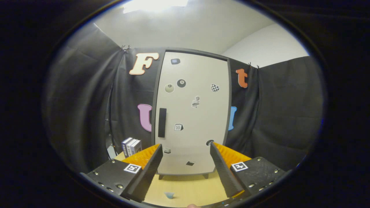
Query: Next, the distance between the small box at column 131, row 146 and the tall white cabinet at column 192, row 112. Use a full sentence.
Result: From the small box at column 131, row 146 to the tall white cabinet at column 192, row 112 it is 0.538 metres.
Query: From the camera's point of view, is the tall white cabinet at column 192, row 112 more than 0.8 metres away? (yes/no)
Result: no
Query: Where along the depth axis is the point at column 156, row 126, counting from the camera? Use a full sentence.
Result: The image puts the point at column 156, row 126 at a depth of 0.403 metres.
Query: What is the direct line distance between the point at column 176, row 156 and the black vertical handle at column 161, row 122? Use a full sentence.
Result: Measured in 3D, the distance from the point at column 176, row 156 to the black vertical handle at column 161, row 122 is 0.234 metres.
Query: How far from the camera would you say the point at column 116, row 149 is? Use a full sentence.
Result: Along the camera's viewing axis, the point at column 116, row 149 is 0.743 metres out.
